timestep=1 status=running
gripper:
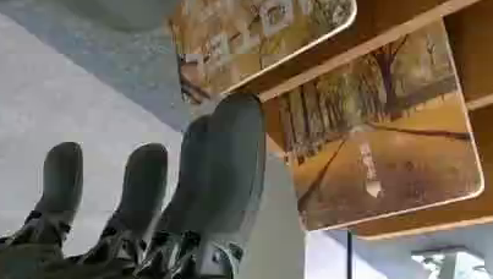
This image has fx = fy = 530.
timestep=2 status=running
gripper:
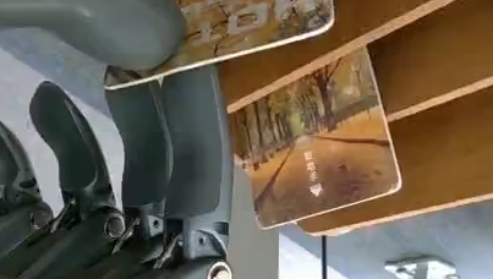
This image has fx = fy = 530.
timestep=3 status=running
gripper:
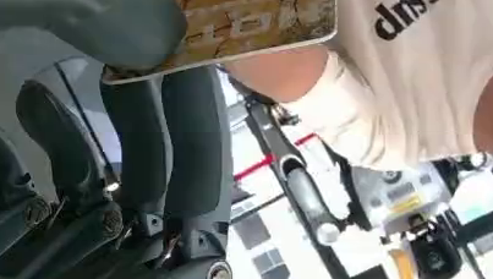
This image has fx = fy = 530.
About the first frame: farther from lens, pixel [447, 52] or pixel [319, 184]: Pixel [319, 184].
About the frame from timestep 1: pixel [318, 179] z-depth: 156 millimetres.
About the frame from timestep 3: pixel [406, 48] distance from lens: 797 millimetres.
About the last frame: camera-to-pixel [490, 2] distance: 777 millimetres.
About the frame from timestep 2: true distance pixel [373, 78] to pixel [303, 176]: 37 millimetres.
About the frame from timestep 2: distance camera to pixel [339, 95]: 164 millimetres.
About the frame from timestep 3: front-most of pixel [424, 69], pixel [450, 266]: Pixel [424, 69].
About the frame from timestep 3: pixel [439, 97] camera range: 795 millimetres.
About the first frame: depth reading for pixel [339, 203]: 150 millimetres.
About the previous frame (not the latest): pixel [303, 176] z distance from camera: 172 millimetres.
